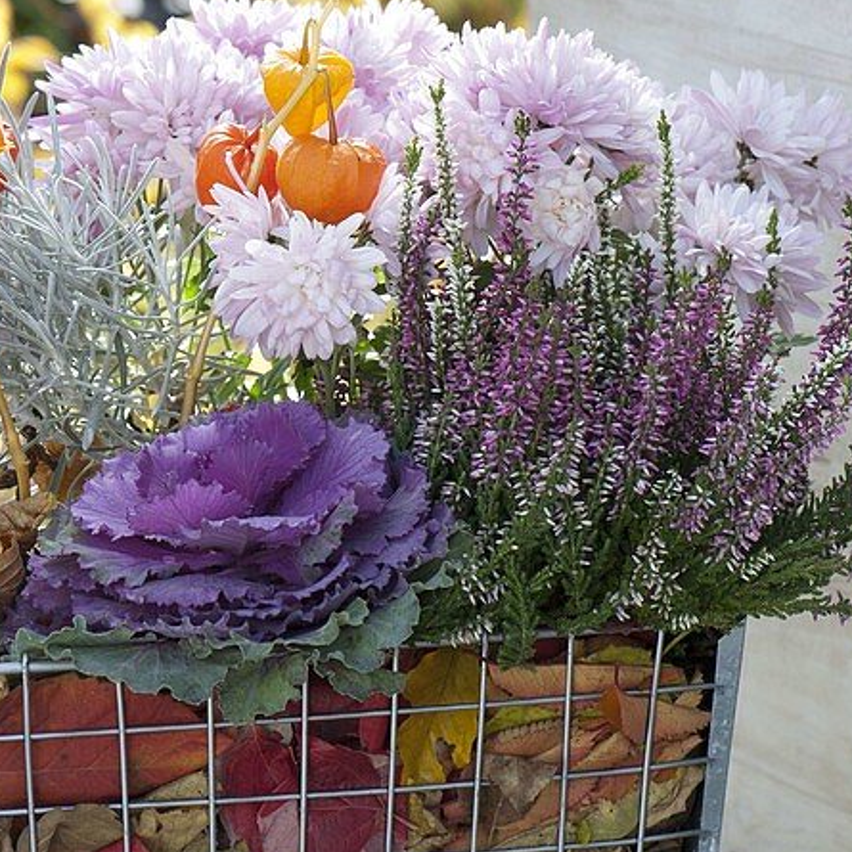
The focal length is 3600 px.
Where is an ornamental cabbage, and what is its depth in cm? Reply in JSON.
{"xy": [238, 563], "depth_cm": 147.7}
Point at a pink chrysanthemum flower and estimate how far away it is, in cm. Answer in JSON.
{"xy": [768, 140], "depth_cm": 155.0}
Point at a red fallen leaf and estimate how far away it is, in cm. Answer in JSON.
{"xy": [81, 753], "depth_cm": 150.5}
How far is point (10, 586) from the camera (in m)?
1.542
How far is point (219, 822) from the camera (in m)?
1.528
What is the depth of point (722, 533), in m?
1.478
